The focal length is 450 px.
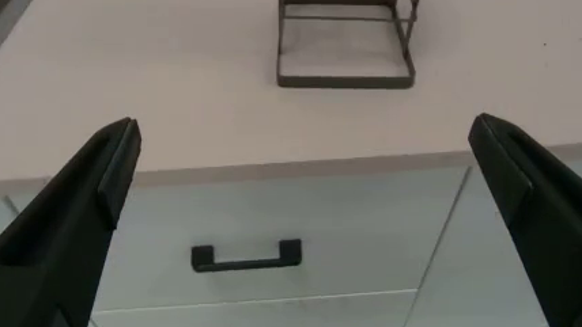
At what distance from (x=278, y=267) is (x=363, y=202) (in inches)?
4.81

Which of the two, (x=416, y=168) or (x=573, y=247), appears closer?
(x=573, y=247)

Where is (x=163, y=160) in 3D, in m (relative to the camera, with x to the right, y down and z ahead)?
(-0.091, -0.002, 0.322)

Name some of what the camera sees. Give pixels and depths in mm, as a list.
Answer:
- drawer handles (245, 265): 412 mm

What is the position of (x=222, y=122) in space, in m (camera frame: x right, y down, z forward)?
(-0.054, -0.031, 0.350)

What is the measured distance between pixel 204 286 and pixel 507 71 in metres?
0.35

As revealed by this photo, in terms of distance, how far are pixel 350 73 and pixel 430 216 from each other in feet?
0.47

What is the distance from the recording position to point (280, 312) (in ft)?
1.70

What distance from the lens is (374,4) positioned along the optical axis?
474mm

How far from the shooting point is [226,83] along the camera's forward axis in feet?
1.27

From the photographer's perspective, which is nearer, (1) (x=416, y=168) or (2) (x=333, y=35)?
(1) (x=416, y=168)

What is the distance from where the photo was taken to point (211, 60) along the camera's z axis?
1.354 ft

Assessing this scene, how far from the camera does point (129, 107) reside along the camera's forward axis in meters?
0.37

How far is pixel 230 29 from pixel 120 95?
0.14 m

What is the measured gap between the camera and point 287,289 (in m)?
0.48

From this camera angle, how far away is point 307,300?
50.0 centimetres

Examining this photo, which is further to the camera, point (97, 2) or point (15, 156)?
point (97, 2)

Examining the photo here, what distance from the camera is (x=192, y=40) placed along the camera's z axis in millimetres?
439
